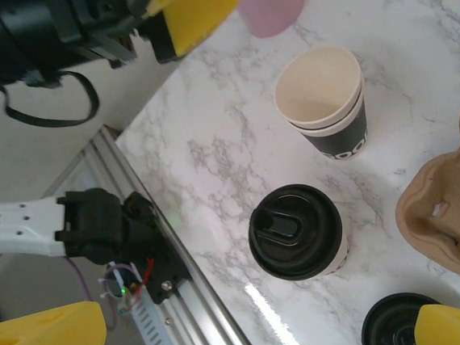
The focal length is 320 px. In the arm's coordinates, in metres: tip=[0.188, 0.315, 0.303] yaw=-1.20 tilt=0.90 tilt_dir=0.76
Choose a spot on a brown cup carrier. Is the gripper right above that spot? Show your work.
Brown cup carrier: pixel (456, 210)
Spot straight below the gripper: (373, 321)
Gap right in the picture ≈ 0.091 m
Gap up in the picture ≈ 0.107 m
Picture right, in the arm's axes = (cos(yaw), sin(yaw)) = (cos(-1.20), sin(-1.20)) = (0.362, -0.932)
Picture up, in the arm's axes = (-sin(yaw), cos(yaw)) = (0.932, 0.362)
Move = gap right × picture right + gap up × picture up = 0.091 × (0.362, -0.932) + 0.107 × (0.932, 0.362) = (0.133, -0.046) m
Goal = tip + move = (0.188, 0.315) + (0.133, -0.046) = (0.321, 0.269) m
Length of the move = √(0.133² + (-0.046)²) = 0.141 m
Lined up (within 0.02 m)? 0.141 ≥ 0.02, so no
